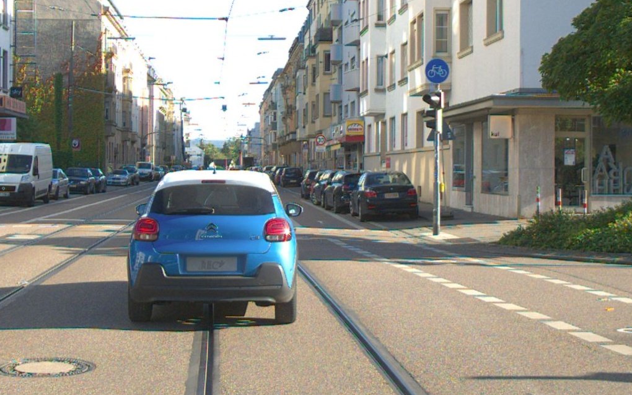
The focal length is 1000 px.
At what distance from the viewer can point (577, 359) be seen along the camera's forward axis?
8500 millimetres

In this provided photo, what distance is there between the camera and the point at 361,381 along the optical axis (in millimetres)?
7415

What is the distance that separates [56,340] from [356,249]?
1152 cm

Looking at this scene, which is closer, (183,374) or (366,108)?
(183,374)

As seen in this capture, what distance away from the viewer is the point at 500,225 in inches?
1040

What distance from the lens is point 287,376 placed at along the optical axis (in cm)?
764

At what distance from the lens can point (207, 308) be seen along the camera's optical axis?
30.2 feet

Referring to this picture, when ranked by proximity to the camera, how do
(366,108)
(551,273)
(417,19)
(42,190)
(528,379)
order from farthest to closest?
(366,108), (42,190), (417,19), (551,273), (528,379)

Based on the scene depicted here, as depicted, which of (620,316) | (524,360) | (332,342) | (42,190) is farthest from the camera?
(42,190)

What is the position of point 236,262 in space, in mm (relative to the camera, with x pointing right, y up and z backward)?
(-737, -571, -9231)

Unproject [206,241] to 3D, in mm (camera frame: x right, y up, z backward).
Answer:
(-1014, -390, -9245)

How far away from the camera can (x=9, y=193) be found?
1520 inches

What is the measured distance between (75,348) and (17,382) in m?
1.40

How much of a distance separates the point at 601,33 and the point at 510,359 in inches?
514

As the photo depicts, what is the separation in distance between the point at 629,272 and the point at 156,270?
9789 mm

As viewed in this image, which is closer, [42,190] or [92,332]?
[92,332]

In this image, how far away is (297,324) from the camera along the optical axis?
9.65 m

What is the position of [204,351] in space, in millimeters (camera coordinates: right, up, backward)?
(-953, -1254, -8560)

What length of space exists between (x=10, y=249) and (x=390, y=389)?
13530 mm

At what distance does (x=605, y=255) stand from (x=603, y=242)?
475 millimetres

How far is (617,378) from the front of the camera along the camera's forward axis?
763 cm

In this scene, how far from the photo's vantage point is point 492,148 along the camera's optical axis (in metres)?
32.1

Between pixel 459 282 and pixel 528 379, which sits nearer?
pixel 528 379
